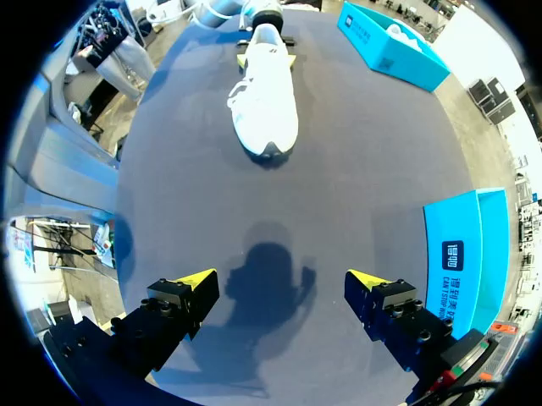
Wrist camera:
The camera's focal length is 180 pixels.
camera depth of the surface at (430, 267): 262 millimetres.
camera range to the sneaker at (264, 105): 221 millimetres.
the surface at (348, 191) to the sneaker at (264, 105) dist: 189 millimetres.
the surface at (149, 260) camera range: 239 millimetres.
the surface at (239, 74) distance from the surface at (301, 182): 296 millimetres.
